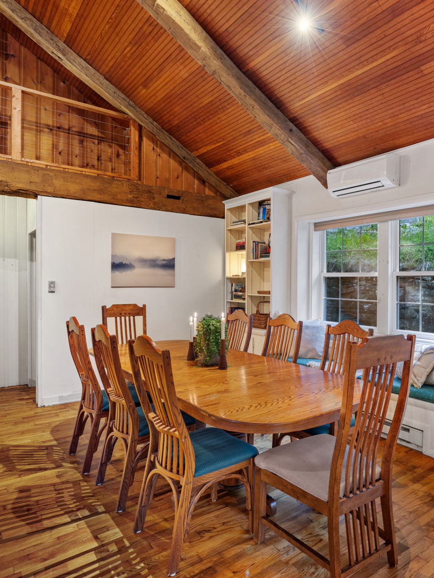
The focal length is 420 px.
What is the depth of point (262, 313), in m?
4.529
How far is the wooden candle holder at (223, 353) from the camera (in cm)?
270.3
